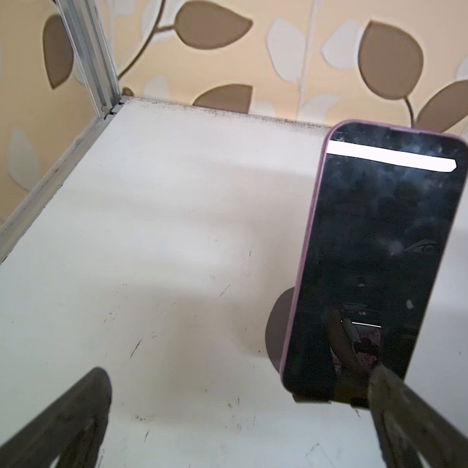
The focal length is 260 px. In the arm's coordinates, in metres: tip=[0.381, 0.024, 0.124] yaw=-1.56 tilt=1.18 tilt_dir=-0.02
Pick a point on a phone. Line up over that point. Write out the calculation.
Phone: at (378, 259)
Where the gripper would land: (226, 426)
Offset right in the image ≈ 0.074 m
Offset up in the image ≈ 0.056 m
Image right, in the arm's axes = (cos(yaw), sin(yaw)) = (cos(-1.56), sin(-1.56)) = (0.011, -1.000)
Image up, in the arm's axes = (-sin(yaw), cos(yaw)) = (1.000, 0.011)
Move = offset right × image right + offset up × image up = 0.074 × (0.011, -1.000) + 0.056 × (1.000, 0.011) = (0.057, -0.073) m
Target = tip + move = (0.381, 0.024) + (0.057, -0.073) = (0.438, -0.049) m
Length of the move = √(0.057² + (-0.073)²) = 0.093 m
Lined up before the move (within 0.02 m)? 0.093 ≥ 0.02, so no
